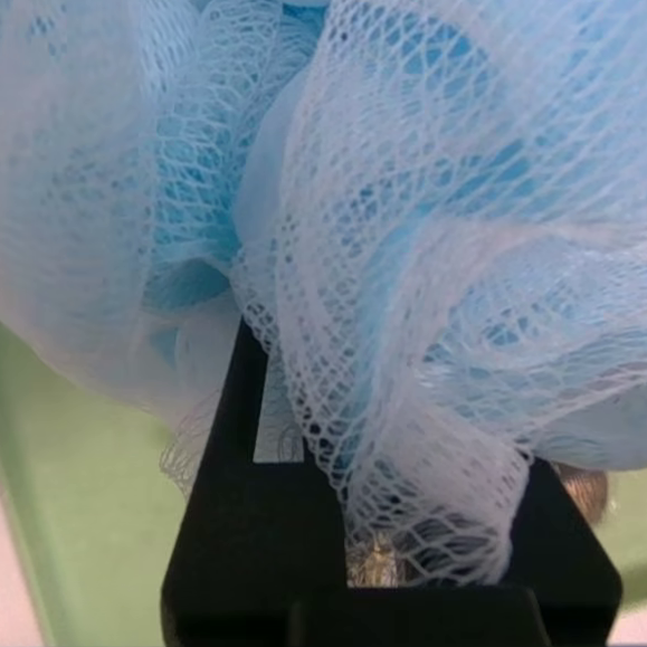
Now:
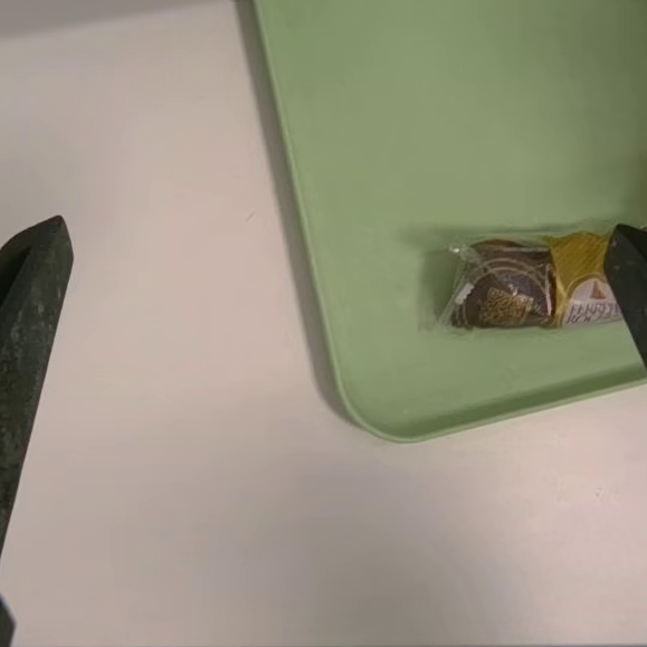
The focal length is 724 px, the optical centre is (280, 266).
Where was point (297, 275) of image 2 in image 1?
[8, 499]
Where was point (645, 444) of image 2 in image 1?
out of view
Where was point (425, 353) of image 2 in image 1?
hidden
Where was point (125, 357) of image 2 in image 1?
out of view
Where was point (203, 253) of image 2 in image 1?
out of view
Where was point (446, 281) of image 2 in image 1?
hidden
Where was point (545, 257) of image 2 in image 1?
hidden
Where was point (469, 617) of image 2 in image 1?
out of view
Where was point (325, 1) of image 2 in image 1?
hidden
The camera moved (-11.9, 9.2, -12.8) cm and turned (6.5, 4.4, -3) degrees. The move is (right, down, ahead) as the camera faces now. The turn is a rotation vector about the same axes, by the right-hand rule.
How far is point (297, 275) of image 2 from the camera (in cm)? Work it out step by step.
Match in image 1: (8, 499)
Lens distortion: small
Corrected for the turn = (8, 499) rotated by (-6.5, -4.4, 3) degrees = (-87, 586)
Disparity in x = -87 - 297 = -384 px
Pixels from centre = -87 - 280 = -367 px
Depth = (focal length * move right - pixels from centre * move ahead) / disparity = (724 * (-11.9) - (-367) * (-12.8)) / (-384) = (-8615.6 - 4697.6) / (-384) = -13313.2 / (-384) = 34.7 cm
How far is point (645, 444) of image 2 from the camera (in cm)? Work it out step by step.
Match in image 1: out of view, so can't triangulate
Depth: about 35.9 cm
